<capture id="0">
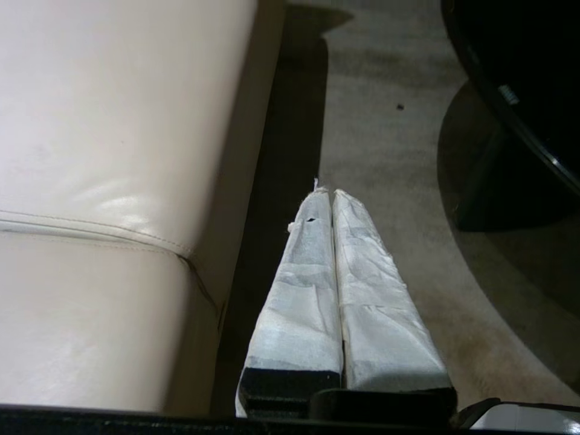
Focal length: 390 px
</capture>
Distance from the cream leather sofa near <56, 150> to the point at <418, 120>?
approximately 82.9 centimetres
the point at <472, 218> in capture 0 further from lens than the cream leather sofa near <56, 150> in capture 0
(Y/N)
Y
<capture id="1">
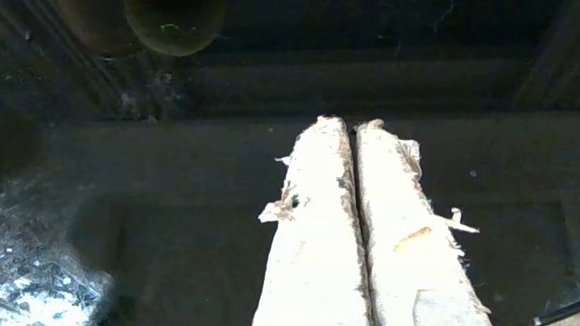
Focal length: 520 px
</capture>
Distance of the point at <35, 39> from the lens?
approximately 31.0 centimetres
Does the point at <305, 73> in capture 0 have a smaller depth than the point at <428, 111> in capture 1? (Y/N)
N
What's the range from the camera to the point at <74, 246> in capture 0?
approximately 31.7 centimetres
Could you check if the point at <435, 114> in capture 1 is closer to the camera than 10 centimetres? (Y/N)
N
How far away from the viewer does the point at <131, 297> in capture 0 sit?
approximately 30.1 centimetres
